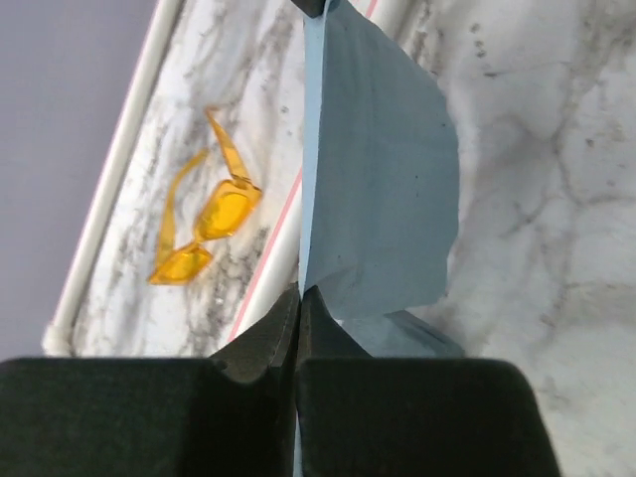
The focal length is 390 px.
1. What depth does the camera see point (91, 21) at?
48.3 cm.
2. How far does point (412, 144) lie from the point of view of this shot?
18.5 cm.
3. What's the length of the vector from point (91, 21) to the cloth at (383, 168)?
51.0 cm.
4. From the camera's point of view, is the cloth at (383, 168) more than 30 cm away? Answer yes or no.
No.
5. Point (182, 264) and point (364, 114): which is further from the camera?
Point (182, 264).
